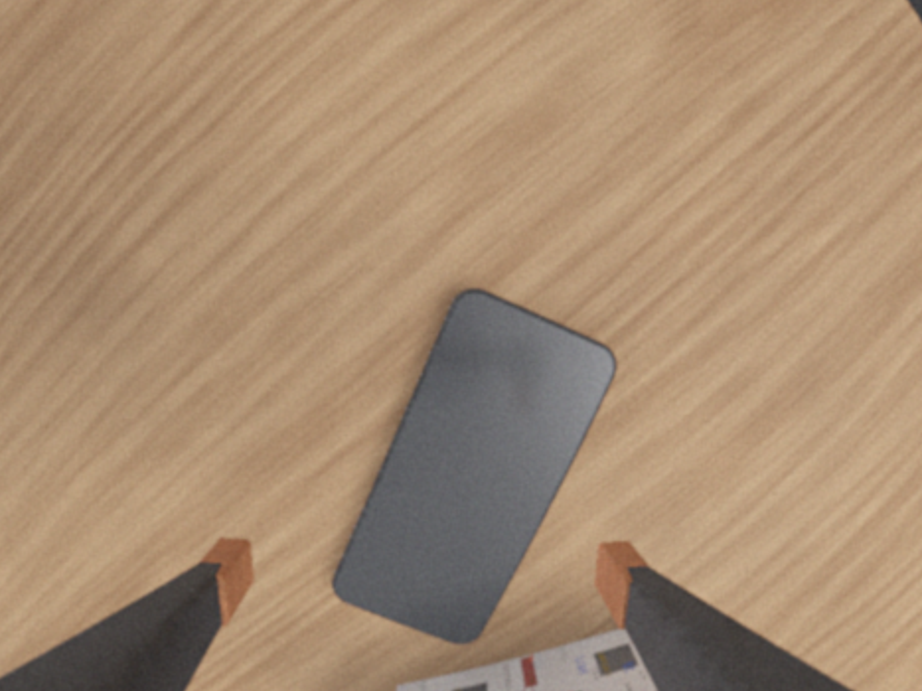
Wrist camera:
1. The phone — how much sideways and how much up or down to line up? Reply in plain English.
0.020 m to the right and 0.002 m up in the gripper's frame.
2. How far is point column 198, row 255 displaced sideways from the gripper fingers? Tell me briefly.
About 0.096 m to the left, I think.
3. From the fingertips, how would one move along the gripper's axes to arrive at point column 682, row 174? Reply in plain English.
0.108 m to the right, 0.125 m up and 0.098 m forward, relative to the hand.
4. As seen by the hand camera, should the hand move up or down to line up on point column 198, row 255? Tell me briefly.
Up, as the camera sees it.
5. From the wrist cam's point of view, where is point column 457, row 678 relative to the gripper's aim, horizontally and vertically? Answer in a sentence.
Move 0.016 m to the right and 0.108 m down.
